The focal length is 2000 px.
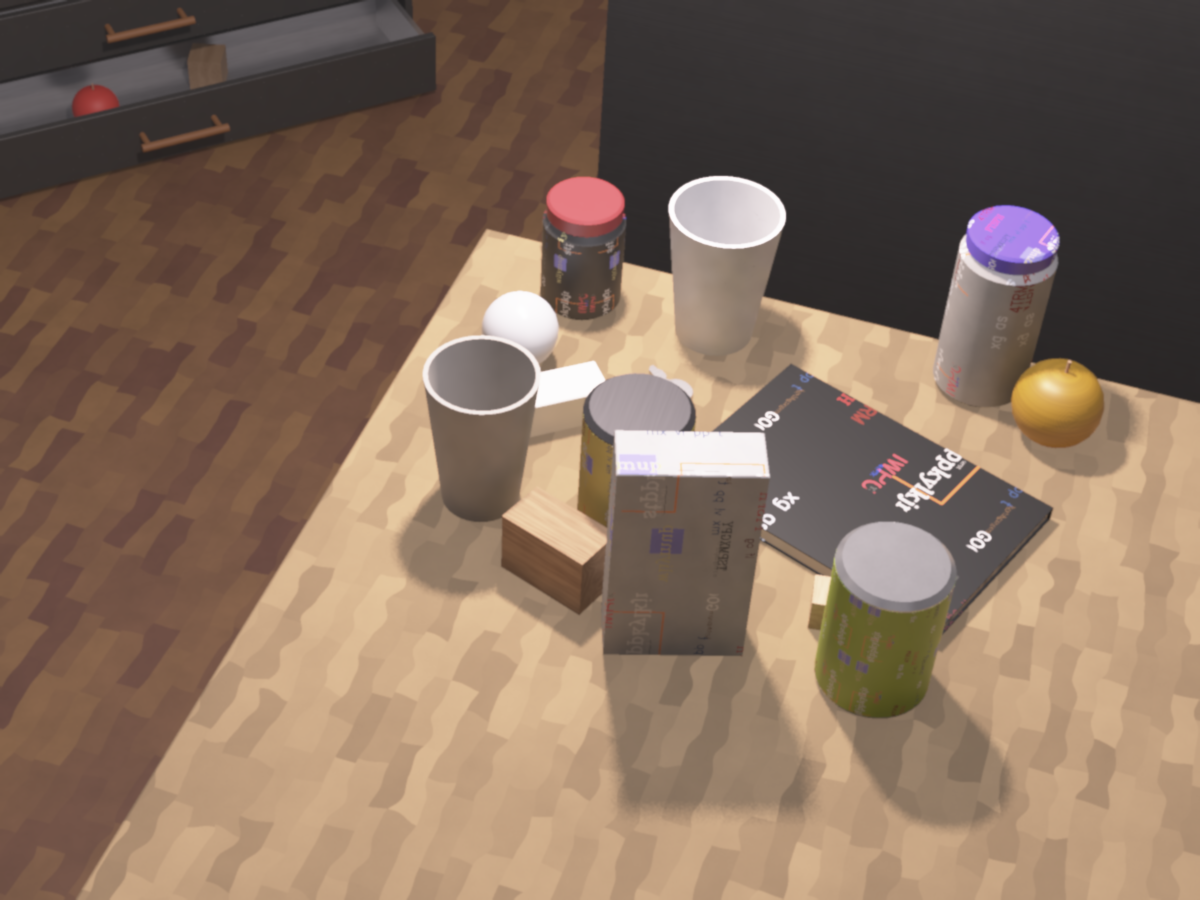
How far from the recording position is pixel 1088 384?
4.654 feet

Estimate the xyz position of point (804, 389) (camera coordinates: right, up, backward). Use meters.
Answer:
(0.150, 0.044, -1.466)

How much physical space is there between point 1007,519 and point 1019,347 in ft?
0.443

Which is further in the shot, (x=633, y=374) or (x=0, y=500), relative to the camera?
(x=0, y=500)

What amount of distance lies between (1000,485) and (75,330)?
1454 mm

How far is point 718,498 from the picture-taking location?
1193mm

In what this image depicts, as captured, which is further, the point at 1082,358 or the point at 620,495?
the point at 1082,358

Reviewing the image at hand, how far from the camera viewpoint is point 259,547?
225.3 centimetres

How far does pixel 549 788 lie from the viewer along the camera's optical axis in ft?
3.980

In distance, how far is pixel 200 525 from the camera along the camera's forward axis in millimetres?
2273

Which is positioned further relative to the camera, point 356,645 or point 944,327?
point 944,327

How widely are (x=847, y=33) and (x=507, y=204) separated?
1.011 meters

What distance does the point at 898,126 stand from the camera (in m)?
1.830

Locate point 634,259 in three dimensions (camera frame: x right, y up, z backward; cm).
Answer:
(3.5, 19.4, -203.2)

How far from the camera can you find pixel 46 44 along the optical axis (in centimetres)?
267.2

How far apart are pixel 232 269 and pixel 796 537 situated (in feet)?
4.652

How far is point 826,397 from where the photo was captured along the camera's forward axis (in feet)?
4.793
